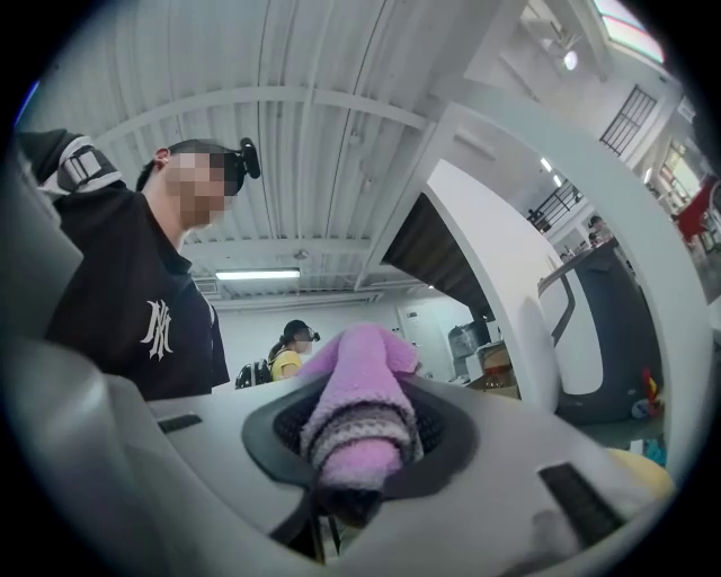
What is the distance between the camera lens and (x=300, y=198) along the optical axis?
4.737 ft

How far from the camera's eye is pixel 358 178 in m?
1.593

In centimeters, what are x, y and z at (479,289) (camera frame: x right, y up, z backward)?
(194.3, -5.1, -243.8)

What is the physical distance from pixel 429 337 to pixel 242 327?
13.290ft

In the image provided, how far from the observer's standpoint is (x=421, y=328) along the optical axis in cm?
383.9

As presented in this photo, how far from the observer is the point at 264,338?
2.932 meters

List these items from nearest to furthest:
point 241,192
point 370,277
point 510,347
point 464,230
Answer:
point 510,347
point 464,230
point 241,192
point 370,277

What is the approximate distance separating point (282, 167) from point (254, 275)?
1.387 meters

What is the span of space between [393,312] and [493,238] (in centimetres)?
283.1

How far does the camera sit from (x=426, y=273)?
8.790ft

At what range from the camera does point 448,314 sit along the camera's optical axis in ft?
13.729

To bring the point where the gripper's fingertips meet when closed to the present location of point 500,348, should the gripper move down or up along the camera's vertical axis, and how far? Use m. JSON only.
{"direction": "down", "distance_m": 0.518}

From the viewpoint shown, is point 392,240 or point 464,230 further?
point 392,240

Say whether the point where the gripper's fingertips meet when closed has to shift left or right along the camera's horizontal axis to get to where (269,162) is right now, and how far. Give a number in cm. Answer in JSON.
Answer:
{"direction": "left", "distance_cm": 80.5}

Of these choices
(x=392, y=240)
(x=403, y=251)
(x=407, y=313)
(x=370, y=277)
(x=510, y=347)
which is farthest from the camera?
(x=407, y=313)

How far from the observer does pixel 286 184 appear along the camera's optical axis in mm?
1479

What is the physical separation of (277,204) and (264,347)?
2535 mm

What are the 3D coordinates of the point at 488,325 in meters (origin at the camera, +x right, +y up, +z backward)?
(1.415, -0.431, -1.592)

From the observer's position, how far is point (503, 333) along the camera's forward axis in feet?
2.894

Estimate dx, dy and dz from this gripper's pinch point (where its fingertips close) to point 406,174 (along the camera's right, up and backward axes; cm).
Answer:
(43.7, 108.5, -127.6)

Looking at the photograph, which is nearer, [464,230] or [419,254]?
[464,230]

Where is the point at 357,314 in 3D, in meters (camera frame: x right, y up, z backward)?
(-0.039, -0.628, -3.642)

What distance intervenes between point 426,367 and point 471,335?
1.846 m

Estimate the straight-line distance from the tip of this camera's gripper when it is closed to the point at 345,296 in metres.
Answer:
3.280

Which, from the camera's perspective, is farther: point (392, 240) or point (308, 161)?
point (392, 240)

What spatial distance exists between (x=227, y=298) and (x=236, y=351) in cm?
102.1

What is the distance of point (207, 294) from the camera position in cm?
236.0
